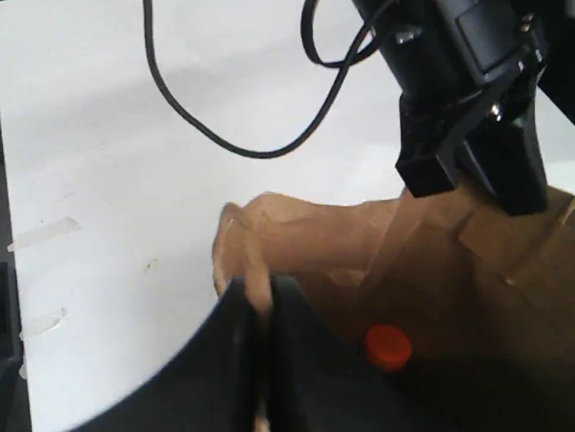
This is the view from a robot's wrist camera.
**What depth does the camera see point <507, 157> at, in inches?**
approx. 11.7 inches

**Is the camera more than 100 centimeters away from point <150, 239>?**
no

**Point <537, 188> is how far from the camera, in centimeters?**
approx. 29.5 centimeters

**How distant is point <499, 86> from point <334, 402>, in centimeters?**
approx. 24.9 centimeters

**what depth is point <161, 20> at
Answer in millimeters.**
approx. 812 millimeters

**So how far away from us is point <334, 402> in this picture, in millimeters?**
approx. 69 millimeters

